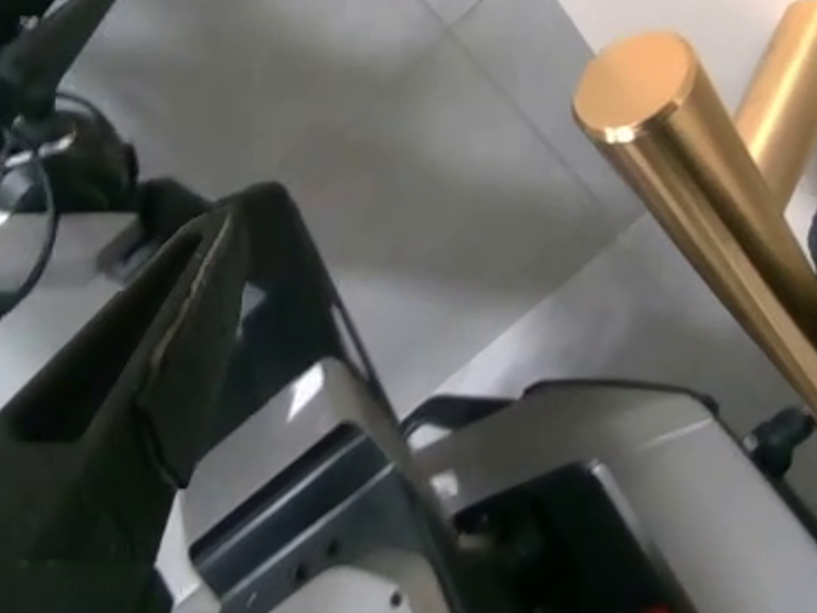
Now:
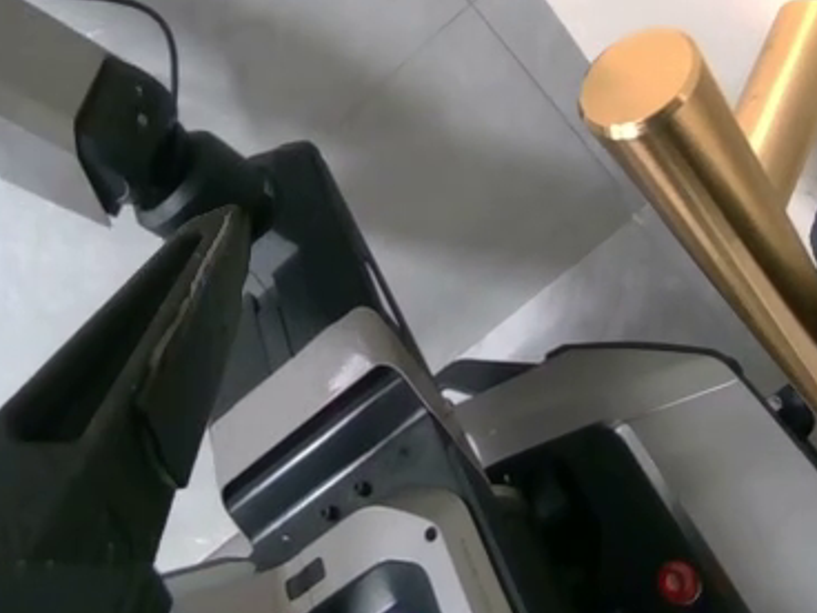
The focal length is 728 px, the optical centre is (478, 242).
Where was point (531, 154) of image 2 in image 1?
[509, 182]
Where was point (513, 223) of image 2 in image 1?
[492, 250]
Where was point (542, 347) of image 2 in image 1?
[520, 382]
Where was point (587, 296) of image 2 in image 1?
[566, 324]
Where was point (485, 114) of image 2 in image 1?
[462, 143]
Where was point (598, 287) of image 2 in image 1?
[578, 315]
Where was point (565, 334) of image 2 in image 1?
[542, 367]
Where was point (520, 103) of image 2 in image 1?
[498, 132]
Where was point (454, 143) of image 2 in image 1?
[430, 171]
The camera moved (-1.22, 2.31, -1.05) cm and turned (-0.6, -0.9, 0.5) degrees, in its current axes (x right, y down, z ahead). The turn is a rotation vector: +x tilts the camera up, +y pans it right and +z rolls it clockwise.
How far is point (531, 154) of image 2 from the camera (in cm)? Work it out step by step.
Match in image 1: (509, 182)
Lens distortion: small
Without the rotation = (509, 182) rotated by (0.6, 0.9, -0.5) degrees = (520, 174)
Disparity in y = 174 - 154 = 20 px
Pixels from centre = 174 - 242 = -68 px
Depth = (focal length × move down - pixels from centre × move ahead) / disparity = (728 × 2.31 - (-68) × (-1.05)) / 20 = (1681.68 - 71.4) / 20 = 1610.28 / 20 = 80.5 cm
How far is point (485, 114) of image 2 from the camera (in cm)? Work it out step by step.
Match in image 1: (462, 143)
Lens distortion: small
Without the rotation = (462, 143) rotated by (0.6, 0.9, -0.5) degrees = (473, 135)
Disparity in y = 135 - 114 = 21 px
Pixels from centre = 135 - 242 = -107 px
Depth = (focal length × move down - pixels from centre × move ahead) / disparity = (728 × 2.31 - (-107) × (-1.05)) / 21 = (1681.68 - 112.35) / 21 = 1569.33 / 21 = 74.7 cm
